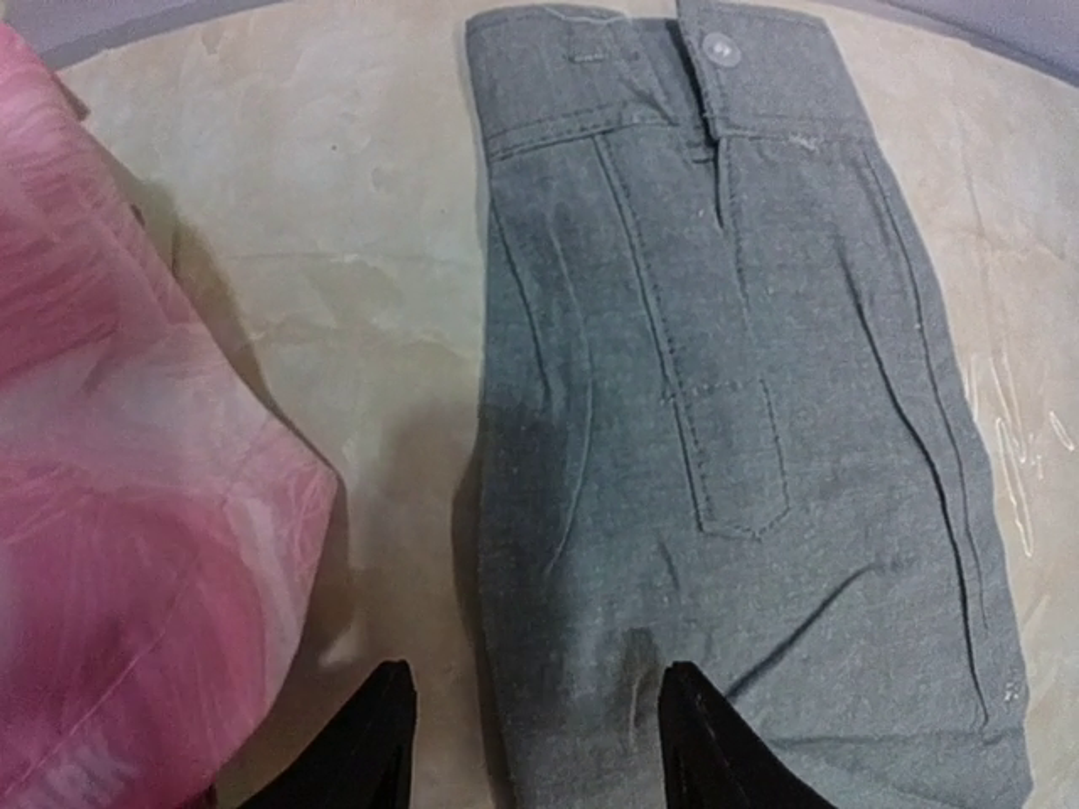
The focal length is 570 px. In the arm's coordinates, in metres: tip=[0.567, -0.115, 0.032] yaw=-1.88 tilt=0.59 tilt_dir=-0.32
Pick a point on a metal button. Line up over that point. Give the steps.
Metal button: at (720, 49)
Spot straight below the gripper: (536, 649)
Error right in the picture ~ 0.053 m
Error up in the picture ~ 0.160 m
Picture right, in the arm's axes = (cos(yaw), sin(yaw)) = (cos(-1.88), sin(-1.88)) = (-0.304, -0.953)
Picture up, in the arm's axes = (-sin(yaw), cos(yaw)) = (0.953, -0.304)
Move = error right * picture right + error up * picture up = 0.053 * (-0.304, -0.953) + 0.160 * (0.953, -0.304) = (0.136, -0.099) m
New position = tip + move = (0.567, -0.115) + (0.136, -0.099) = (0.703, -0.214) m
Length of the move = sqrt(0.136**2 + (-0.099)**2) = 0.168 m
Lined up before moving (within 0.02 m)? 0.168 >= 0.02, so no
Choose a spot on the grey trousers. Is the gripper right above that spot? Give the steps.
Grey trousers: at (739, 484)
Spot straight below the gripper: (536, 649)
Error right in the picture ~ 0.047 m
Error up in the picture ~ 0.037 m
Picture right, in the arm's axes = (cos(yaw), sin(yaw)) = (cos(-1.88), sin(-1.88)) = (-0.304, -0.953)
Picture up, in the arm's axes = (-sin(yaw), cos(yaw)) = (0.953, -0.304)
Move = error right * picture right + error up * picture up = 0.047 * (-0.304, -0.953) + 0.037 * (0.953, -0.304) = (0.021, -0.056) m
New position = tip + move = (0.567, -0.115) + (0.021, -0.056) = (0.588, -0.171) m
Length of the move = sqrt(0.021**2 + (-0.056)**2) = 0.060 m
Lined up (within 0.02 m)? 0.060 >= 0.02, so no
